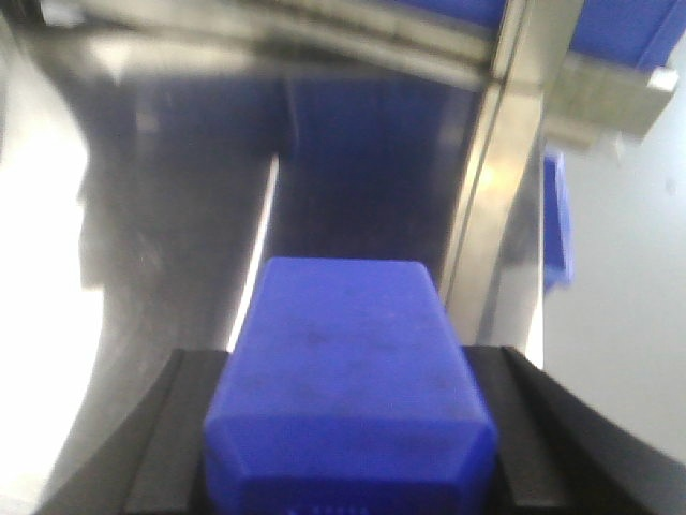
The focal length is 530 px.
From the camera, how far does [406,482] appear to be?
6.5 centimetres

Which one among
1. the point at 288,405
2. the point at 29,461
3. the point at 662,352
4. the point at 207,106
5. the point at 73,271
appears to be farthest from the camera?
the point at 662,352

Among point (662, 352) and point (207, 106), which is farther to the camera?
point (662, 352)

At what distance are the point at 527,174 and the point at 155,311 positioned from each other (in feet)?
1.002

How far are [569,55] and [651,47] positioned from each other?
0.079 meters

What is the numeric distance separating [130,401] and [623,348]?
113.2 centimetres

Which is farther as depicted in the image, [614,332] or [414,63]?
[614,332]

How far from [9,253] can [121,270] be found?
0.261 feet

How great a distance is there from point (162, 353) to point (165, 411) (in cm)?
24.3

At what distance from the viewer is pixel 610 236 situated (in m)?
1.359

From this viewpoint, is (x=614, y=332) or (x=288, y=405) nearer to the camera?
(x=288, y=405)

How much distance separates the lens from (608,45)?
53.8 centimetres

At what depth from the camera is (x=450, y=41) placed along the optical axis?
554 millimetres

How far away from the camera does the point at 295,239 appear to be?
378 millimetres

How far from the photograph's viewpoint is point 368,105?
0.495 metres

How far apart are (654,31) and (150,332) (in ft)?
1.733

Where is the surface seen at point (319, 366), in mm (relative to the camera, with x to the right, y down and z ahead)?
(-4, 20, 82)

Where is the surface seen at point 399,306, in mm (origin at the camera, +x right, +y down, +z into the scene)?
(11, 13, 101)

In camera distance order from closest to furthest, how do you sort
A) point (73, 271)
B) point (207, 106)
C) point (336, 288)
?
1. point (336, 288)
2. point (73, 271)
3. point (207, 106)

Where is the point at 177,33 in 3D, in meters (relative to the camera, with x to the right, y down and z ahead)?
(-0.175, -0.217, 0.562)

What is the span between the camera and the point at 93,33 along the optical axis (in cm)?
55.5

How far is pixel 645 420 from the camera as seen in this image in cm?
107.4

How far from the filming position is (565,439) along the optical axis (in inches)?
3.04
